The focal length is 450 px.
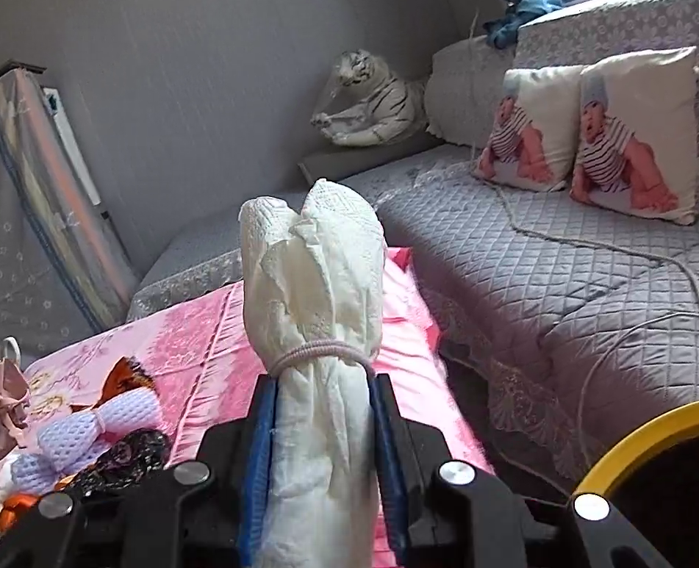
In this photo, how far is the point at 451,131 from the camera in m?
2.05

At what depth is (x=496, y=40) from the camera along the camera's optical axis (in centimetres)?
150.6

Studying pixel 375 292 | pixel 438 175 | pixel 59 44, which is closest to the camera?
pixel 375 292

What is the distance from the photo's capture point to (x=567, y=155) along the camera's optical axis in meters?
1.09

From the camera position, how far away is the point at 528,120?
115.7 cm

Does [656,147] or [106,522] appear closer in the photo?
[106,522]

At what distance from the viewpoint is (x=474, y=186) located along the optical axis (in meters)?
1.35

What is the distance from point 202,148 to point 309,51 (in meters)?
0.79

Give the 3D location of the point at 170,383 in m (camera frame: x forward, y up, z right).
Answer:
(0.542, -0.131, -0.230)

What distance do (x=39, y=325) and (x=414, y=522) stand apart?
2389mm

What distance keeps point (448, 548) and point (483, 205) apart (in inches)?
46.26

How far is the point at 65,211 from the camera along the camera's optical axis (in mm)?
1755

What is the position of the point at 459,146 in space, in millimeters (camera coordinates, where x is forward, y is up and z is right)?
(2004, 637, 517)

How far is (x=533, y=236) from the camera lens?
0.88 meters

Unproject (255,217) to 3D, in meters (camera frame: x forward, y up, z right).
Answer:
(0.162, 0.024, -0.034)

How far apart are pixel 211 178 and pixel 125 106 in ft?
2.14

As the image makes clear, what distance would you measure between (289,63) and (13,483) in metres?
2.35

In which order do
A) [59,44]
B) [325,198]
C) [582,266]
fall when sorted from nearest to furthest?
1. [325,198]
2. [582,266]
3. [59,44]

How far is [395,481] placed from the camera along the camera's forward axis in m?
0.08

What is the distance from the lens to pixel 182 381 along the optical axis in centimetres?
53.8

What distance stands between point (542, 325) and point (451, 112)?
5.337 feet

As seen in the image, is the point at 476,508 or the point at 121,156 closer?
the point at 476,508

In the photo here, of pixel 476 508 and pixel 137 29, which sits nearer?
pixel 476 508
